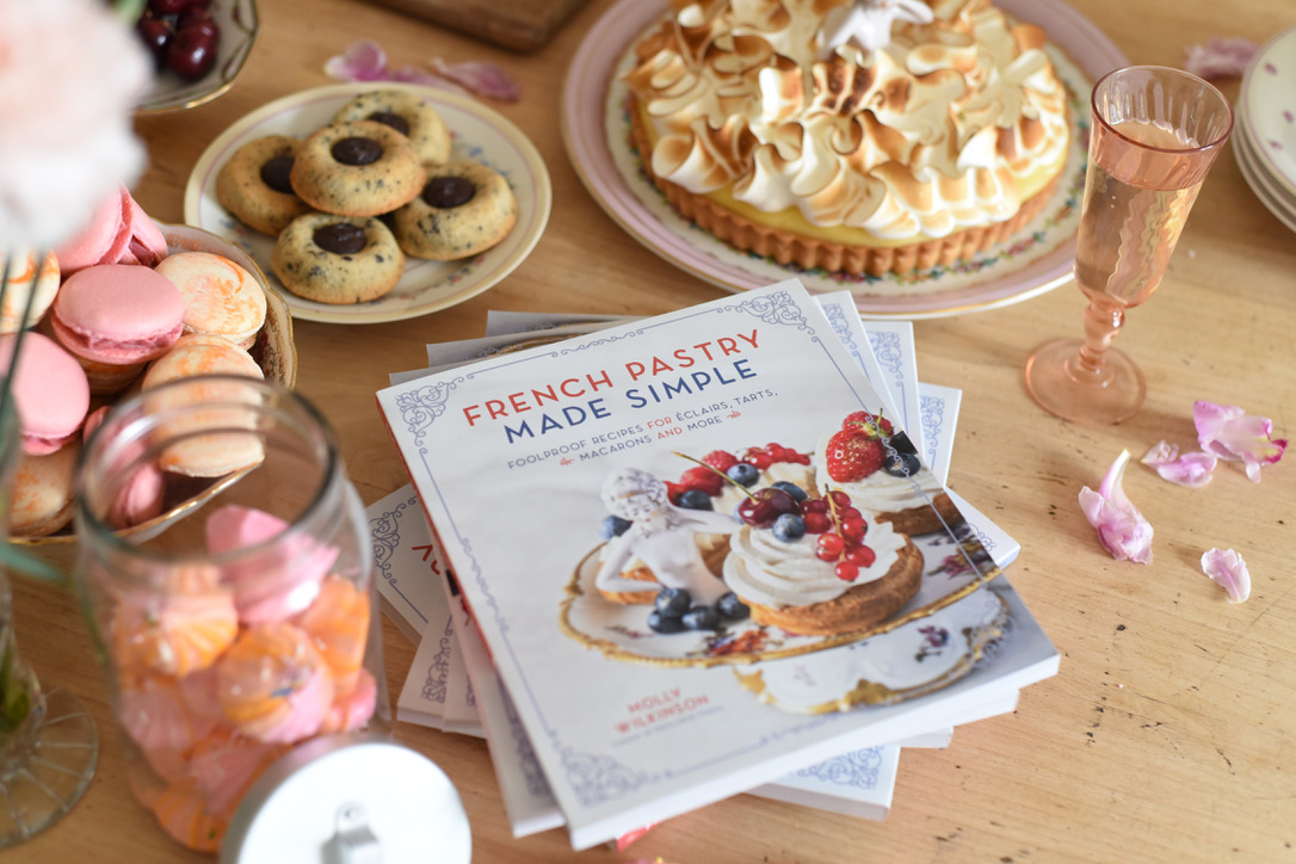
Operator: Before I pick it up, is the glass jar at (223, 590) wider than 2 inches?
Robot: Yep
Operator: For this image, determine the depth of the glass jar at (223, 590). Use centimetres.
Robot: 51.4 centimetres
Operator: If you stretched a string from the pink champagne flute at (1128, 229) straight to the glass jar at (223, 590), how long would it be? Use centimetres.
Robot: 45.1 centimetres
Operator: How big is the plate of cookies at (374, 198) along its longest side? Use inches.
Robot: 7.5 inches
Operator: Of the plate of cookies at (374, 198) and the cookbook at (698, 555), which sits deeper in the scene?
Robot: The plate of cookies
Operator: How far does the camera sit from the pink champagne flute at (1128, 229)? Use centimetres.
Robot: 73.2 centimetres
